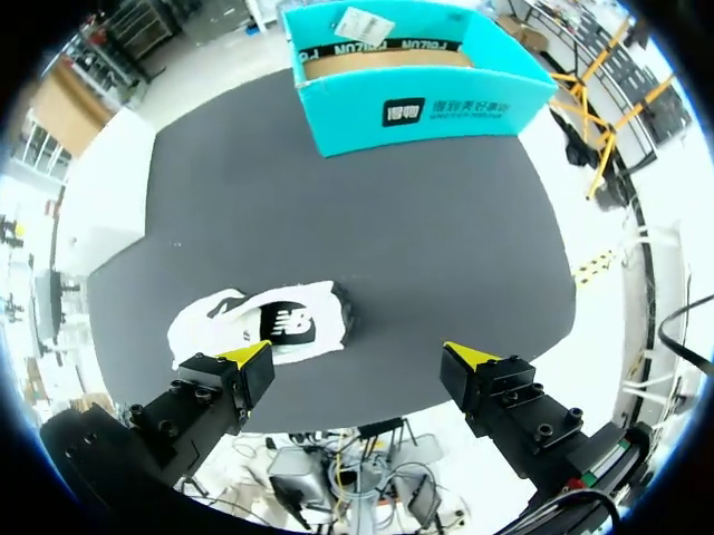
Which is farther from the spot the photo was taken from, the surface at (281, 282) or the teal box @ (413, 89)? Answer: The surface at (281, 282) is farther.
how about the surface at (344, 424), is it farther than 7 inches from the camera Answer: yes
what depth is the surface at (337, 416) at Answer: 11.6 inches or so.
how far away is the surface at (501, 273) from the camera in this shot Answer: The depth is 12.4 inches.
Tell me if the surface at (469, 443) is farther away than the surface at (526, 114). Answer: yes
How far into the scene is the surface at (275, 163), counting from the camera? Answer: Depth: 13.6 inches.
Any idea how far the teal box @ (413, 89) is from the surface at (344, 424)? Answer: Close to 18.3 inches.
